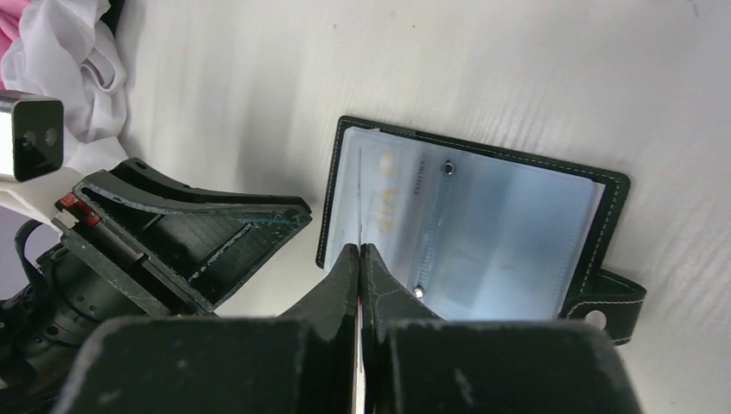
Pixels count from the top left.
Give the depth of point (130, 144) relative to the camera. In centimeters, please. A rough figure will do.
roughly 42 centimeters
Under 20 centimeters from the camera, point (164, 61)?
nope
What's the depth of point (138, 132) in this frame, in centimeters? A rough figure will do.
roughly 41 centimeters
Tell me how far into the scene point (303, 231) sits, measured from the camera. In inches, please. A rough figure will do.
roughly 11 inches
